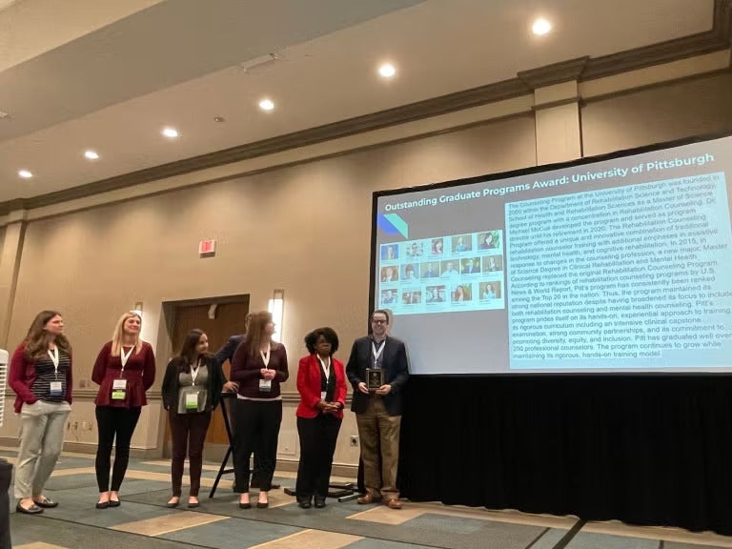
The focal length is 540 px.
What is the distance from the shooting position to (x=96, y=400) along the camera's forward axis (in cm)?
348

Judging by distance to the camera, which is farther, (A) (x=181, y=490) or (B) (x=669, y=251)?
(A) (x=181, y=490)

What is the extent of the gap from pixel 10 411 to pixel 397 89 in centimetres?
721

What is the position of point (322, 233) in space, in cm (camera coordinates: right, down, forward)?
(-48, -45, 601)

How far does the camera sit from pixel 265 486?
3.55 m

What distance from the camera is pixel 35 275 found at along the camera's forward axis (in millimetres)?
8438

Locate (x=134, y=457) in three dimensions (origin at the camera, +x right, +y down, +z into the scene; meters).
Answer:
(-2.82, 2.23, 6.61)

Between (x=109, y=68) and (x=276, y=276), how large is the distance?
282cm

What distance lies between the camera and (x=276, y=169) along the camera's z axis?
6531 millimetres

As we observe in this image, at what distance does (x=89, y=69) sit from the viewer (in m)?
4.05

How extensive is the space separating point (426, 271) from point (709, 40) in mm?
3084

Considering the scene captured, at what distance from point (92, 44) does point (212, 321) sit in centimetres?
372

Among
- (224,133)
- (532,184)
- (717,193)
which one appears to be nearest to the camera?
(717,193)

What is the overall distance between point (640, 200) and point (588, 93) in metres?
1.93

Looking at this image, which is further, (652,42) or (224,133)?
(224,133)

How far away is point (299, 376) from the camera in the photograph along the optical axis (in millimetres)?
3777

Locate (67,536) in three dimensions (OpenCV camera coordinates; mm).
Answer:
(-1510, 1322, 2740)

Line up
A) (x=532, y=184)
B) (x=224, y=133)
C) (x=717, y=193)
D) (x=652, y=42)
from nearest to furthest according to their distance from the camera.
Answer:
(x=717, y=193)
(x=532, y=184)
(x=652, y=42)
(x=224, y=133)

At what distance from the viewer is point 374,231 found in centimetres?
438

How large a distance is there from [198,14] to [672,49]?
385cm

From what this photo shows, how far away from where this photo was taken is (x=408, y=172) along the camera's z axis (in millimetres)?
5680

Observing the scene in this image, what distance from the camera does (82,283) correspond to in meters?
7.88
